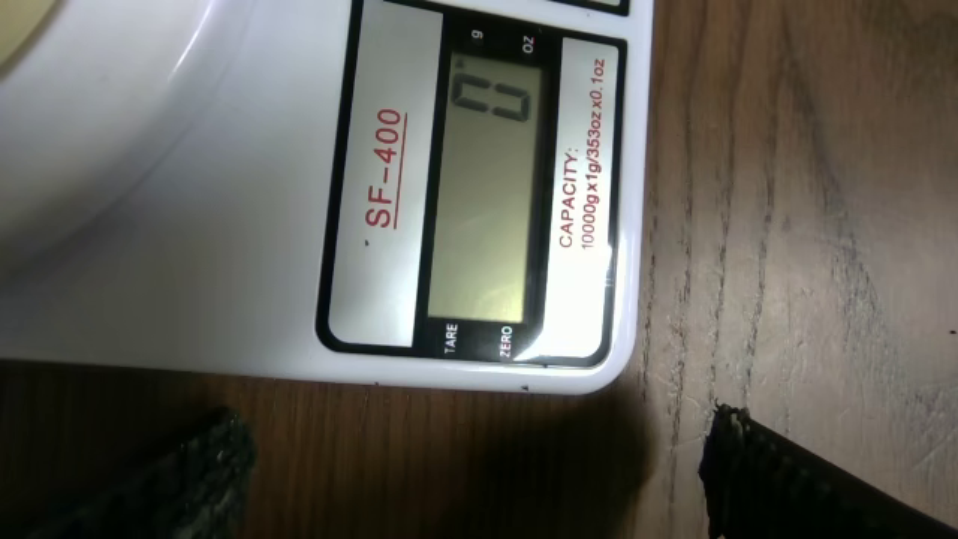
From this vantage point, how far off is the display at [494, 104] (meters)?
It's roughly 0.10 m from the lens.
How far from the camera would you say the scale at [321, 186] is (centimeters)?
9 cm or so.
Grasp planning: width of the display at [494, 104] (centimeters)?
roughly 2 cm
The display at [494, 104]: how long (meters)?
Maybe 0.05 m.
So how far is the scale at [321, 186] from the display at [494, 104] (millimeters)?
Roughly 38 mm.
